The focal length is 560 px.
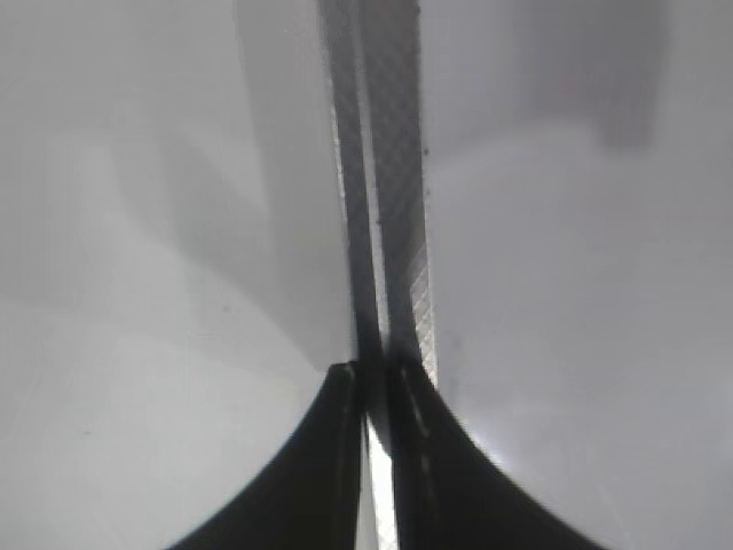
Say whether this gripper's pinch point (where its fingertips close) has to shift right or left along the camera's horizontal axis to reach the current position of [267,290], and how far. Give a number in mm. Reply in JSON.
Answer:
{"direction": "left", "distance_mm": 23}

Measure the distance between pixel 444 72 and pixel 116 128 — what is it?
6.2cm

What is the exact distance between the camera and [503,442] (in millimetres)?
128

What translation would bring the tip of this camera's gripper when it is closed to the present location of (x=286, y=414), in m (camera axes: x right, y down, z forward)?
(-0.021, 0.001, 0.009)

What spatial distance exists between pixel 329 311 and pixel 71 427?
0.066m

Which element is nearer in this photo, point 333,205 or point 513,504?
point 513,504

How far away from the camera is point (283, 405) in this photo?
0.128 metres

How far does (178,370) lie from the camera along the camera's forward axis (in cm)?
12.5

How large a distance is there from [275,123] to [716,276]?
3.67 inches

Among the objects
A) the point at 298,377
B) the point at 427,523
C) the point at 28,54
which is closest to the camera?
the point at 427,523

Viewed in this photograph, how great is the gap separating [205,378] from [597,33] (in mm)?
105

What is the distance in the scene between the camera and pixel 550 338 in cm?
11.8

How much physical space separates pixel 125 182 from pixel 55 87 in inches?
0.81

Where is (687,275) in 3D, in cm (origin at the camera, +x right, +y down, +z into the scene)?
(6.5, 0.4, 11.5)

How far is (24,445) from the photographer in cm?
12.9

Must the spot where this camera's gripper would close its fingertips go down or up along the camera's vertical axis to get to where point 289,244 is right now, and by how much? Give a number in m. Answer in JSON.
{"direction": "up", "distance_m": 0.038}

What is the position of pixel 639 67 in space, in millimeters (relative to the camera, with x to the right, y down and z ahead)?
(50, -35, 104)

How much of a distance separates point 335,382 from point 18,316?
6.9cm

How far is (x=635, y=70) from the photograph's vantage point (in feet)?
0.343

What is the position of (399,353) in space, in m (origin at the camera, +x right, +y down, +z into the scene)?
(0.007, 0.020, 0.117)

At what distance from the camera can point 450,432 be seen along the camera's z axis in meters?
0.089

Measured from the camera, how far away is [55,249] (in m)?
0.115

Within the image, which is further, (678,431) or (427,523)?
(678,431)

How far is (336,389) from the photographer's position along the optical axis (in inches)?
4.03

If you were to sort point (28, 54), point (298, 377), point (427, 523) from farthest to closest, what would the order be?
1. point (298, 377)
2. point (28, 54)
3. point (427, 523)

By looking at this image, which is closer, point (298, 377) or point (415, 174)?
point (415, 174)

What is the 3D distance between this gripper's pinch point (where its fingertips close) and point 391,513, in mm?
35
